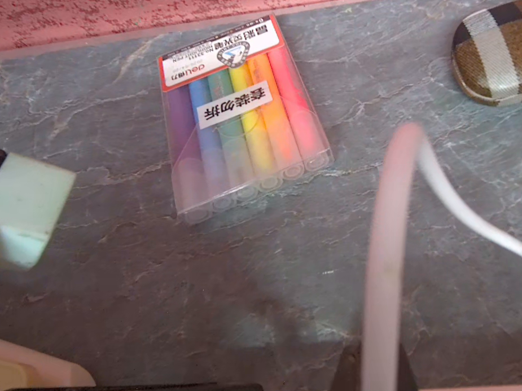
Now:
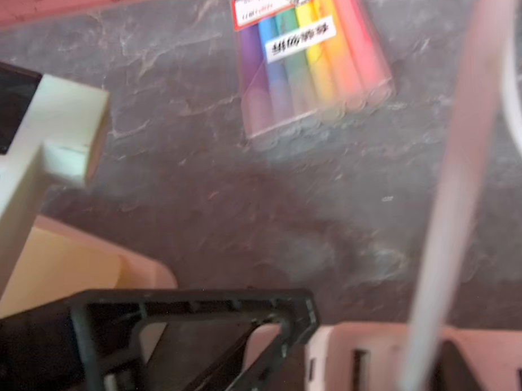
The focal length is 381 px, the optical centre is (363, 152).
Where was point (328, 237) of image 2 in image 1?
[268, 318]
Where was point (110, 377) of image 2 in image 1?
moved
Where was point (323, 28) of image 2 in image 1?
[258, 93]
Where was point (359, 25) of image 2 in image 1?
[295, 90]
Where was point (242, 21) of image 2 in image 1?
[171, 82]
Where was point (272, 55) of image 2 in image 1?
[205, 121]
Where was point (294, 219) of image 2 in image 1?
[232, 300]
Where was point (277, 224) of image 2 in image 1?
[213, 307]
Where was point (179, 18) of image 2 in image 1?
[98, 73]
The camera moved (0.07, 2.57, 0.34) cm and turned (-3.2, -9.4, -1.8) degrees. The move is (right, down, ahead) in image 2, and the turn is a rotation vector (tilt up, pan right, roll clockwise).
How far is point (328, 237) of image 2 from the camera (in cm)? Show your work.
Match in image 1: (268, 318)
Lens distortion: small, but non-square pixels can throw off triangulation
Estimated depth: about 20.6 cm
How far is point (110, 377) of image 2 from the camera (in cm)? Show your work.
Match in image 1: it moved, so can't triangulate
Estimated depth: about 9.7 cm
